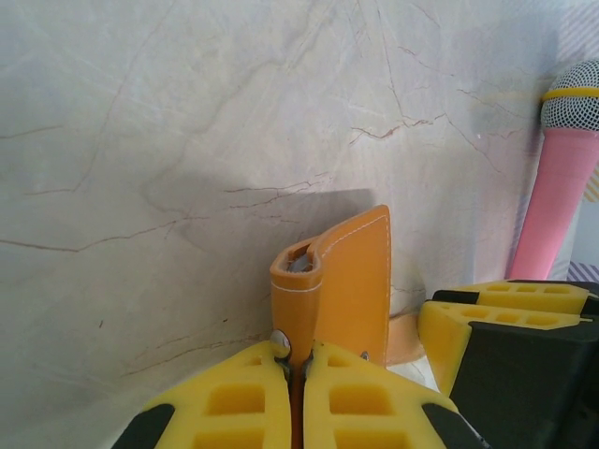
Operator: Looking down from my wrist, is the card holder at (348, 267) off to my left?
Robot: no
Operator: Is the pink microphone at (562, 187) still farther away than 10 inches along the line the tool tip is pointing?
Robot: no
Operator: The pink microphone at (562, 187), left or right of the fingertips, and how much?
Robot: 18.4 centimetres to the right
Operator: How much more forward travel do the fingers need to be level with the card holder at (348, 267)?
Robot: 2.9 centimetres
